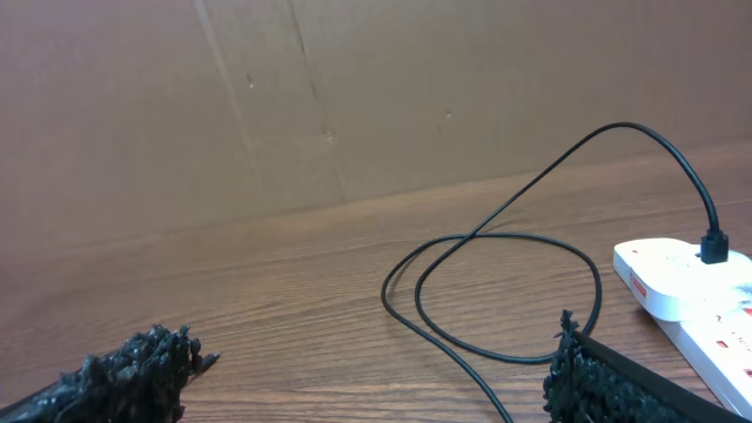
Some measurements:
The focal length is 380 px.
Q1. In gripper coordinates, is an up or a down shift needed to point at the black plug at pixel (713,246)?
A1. down

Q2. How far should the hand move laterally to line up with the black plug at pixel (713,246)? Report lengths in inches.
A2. right by 9.0

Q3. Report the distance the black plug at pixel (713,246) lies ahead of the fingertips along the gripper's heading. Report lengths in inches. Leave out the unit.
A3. 6.0

